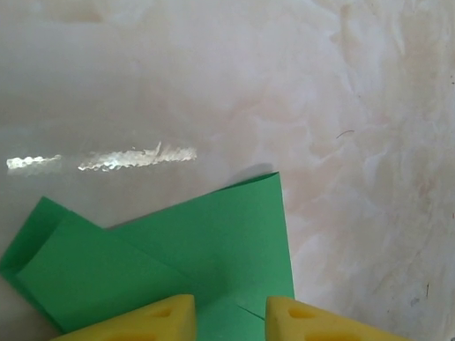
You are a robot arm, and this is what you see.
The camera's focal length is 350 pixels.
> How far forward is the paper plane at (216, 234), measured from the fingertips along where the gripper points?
13 mm
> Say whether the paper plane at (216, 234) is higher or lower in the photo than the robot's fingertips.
higher
